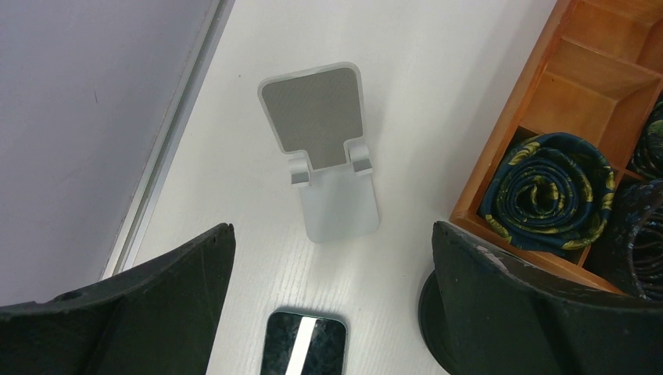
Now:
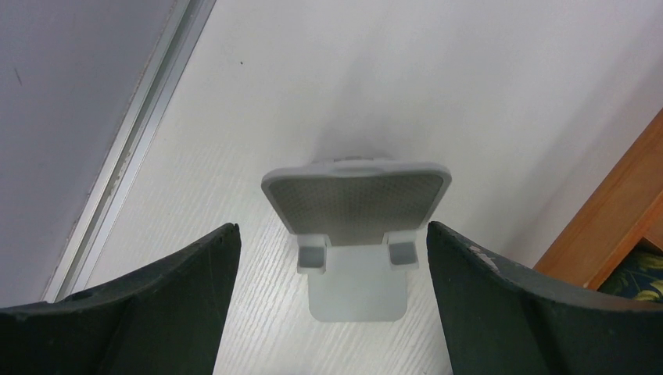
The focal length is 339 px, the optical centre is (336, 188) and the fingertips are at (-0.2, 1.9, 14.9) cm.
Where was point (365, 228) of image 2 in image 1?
[329, 137]
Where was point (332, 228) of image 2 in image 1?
[307, 142]
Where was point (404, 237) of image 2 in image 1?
[358, 148]
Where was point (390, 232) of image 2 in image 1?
[347, 141]
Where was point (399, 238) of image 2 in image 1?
[356, 151]
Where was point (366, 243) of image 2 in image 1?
[337, 161]
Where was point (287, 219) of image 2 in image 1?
[277, 132]
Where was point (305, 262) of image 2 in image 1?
[296, 181]
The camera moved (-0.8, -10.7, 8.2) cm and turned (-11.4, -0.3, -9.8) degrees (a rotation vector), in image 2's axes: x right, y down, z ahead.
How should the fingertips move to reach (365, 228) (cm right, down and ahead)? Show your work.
Match in image 1: (329, 137)
Lens distortion: small
With the camera's turn undone = (329, 137) rotated by (11.4, 0.3, 9.8) degrees = (346, 65)
Shift in y = 65 - 228 = -163 px
Pixels from centre = 65 - 188 = -123 px
Depth = (focal length · move down - pixels from centre · move ahead) / shift = (339 · (-10.7) - (-123) · 8.2) / (-163) = (-3627.3 - (-1008.6)) / (-163) = -2618.7 / (-163) = 16.1 cm
Right of the camera = (x - centre x) · depth / focal length = (365 - 336) · 16.1 / 339 = 1.4 cm
Down from the camera = (y - centre y) · depth / focal length = (228 - 188) · 16.1 / 339 = 1.9 cm
From the fingertips = (right, down, depth) - fingertips = (1.4, 1.9, 16.1) - (-0.2, 1.9, 14.9) = (1.6, 0.0, 1.2) cm
Between the fingers? maybe
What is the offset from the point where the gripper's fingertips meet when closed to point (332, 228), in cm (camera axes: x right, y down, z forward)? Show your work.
Match in image 1: (307, 142)
Lens distortion: small
With the camera's turn undone = (307, 142) rotated by (11.4, 0.3, 9.8) degrees = (322, 66)
Shift in y = 66 - 228 = -162 px
Pixels from centre = 66 - 188 = -122 px
Depth = (focal length · move down - pixels from centre · move ahead) / shift = (339 · (-10.7) - (-122) · 8.2) / (-162) = (-3627.3 - (-1000.4)) / (-162) = -2626.9 / (-162) = 16.2 cm
Right of the camera = (x - centre x) · depth / focal length = (332 - 336) · 16.2 / 339 = -0.2 cm
Down from the camera = (y - centre y) · depth / focal length = (228 - 188) · 16.2 / 339 = 1.9 cm
From the fingertips = (right, down, depth) - fingertips = (-0.2, 1.9, 16.2) - (-0.2, 1.9, 14.9) = (0.0, 0.0, 1.3) cm
Between the fingers? maybe
